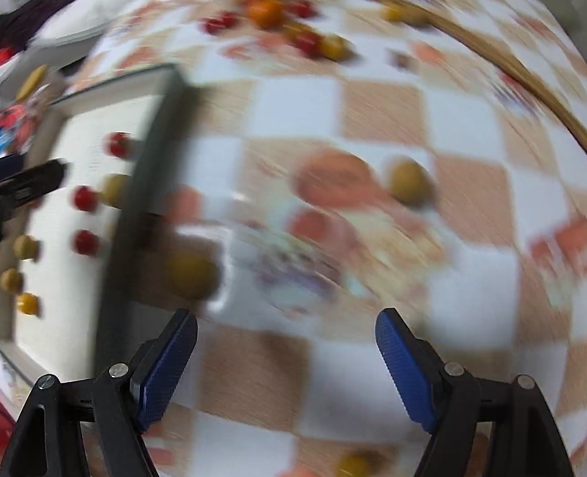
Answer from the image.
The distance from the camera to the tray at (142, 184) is 17.3 centimeters.
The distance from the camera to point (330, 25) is 21.4 centimeters.
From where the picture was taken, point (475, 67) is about 18.2 centimeters away.
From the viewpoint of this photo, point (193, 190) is 18.5 centimeters away.
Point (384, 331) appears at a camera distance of 10.5 centimeters.
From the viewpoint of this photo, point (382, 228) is 16.1 centimeters away.
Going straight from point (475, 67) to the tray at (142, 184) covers 30.1 centimeters.
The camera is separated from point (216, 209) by 17.9 centimeters.
